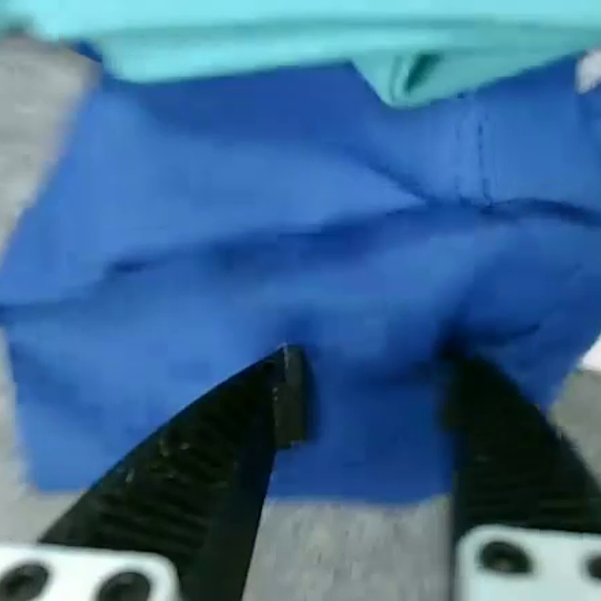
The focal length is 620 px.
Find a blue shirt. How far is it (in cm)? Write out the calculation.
Position in the image: (316, 260)
Edge pixels: (377, 96), (395, 502)
Span in pixels = √((395 - 377)² + (502 - 96)²) = 406 px
Real span ≈ 8.5 cm
Depth = focal length · real span / span in pixels = 620 · 8.5 / 406 = 13.0 cm
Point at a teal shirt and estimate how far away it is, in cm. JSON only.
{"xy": [357, 2], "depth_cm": 10.4}
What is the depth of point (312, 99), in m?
0.12
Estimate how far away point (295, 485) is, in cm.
13.6
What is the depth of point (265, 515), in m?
0.14
